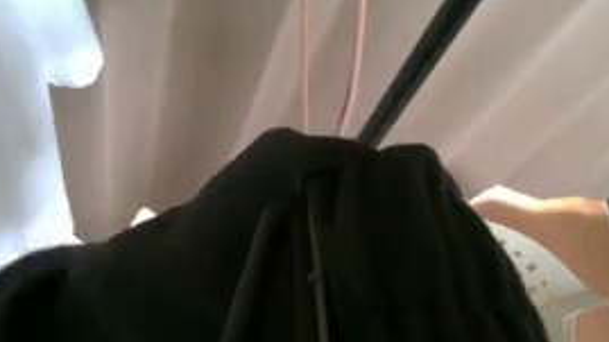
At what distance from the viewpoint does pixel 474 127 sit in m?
1.240

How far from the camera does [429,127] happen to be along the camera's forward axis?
1225 mm

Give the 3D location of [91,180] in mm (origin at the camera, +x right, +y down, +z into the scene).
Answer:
(-302, 13, 1051)

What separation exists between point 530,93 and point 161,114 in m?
0.561

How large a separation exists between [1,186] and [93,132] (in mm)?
173

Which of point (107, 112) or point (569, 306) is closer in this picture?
point (107, 112)

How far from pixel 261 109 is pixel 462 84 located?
30.6cm

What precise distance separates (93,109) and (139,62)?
77mm

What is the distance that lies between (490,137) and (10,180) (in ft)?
2.664

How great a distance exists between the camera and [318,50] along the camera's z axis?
102.0cm

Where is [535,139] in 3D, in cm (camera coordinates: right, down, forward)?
(41.5, -5.5, 135.6)

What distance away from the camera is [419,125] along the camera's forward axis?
3.982 feet

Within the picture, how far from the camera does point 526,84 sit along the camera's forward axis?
1.132 m

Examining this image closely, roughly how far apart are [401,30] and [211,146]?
1.076ft

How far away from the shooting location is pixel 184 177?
1.205 m

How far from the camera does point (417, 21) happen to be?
922mm

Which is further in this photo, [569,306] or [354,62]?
[569,306]

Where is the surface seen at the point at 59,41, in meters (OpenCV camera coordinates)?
(-0.218, -0.115, 0.671)

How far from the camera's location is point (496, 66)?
3.516 ft

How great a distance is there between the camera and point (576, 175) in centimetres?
159.6
